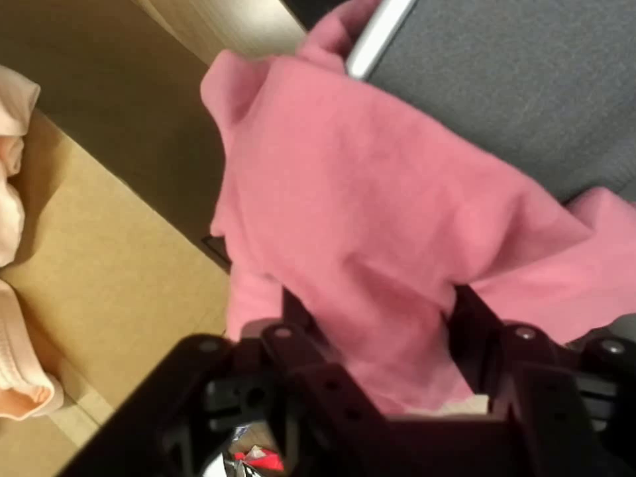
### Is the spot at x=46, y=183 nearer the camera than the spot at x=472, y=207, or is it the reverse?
spot at x=472, y=207

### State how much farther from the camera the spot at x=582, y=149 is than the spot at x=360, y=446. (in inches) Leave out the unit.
2.3

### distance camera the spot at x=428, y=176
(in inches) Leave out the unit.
5.1

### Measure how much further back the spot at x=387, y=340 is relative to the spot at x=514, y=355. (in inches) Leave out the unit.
1.0

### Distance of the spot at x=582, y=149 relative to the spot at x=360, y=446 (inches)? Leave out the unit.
4.1

